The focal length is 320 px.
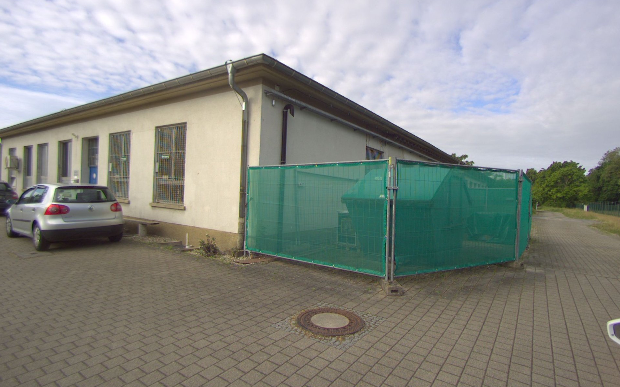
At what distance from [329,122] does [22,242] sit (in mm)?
8240

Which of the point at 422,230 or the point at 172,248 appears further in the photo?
the point at 172,248

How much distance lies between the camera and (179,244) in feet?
24.9

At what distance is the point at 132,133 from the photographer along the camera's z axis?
34.4 feet

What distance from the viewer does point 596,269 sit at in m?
6.59

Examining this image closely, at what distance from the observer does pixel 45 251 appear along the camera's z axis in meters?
6.81

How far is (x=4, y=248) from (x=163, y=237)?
10.4ft

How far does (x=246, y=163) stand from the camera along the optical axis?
7.32m

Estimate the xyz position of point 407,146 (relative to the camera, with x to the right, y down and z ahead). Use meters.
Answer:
(4.49, -2.09, 14.64)

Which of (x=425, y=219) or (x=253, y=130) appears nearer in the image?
(x=425, y=219)

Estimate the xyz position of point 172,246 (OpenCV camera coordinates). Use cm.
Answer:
(-320, 118, 745)

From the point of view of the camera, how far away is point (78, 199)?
7321 mm

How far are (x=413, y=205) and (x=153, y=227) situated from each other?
7754 mm

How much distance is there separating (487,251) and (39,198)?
9.71 m

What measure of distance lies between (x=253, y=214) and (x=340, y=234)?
243 cm

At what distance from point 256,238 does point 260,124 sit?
2456mm

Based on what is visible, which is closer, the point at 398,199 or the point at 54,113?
the point at 398,199

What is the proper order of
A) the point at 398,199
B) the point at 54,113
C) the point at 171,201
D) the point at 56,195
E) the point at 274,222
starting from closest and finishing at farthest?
the point at 398,199 < the point at 274,222 < the point at 56,195 < the point at 171,201 < the point at 54,113

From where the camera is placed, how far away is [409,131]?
44.6ft

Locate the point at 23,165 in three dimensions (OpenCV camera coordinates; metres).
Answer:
(-15.65, -1.47, 17.64)

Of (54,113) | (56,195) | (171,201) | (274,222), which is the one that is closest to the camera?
(274,222)

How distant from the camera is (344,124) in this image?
10.3m

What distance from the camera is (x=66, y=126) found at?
1386 centimetres
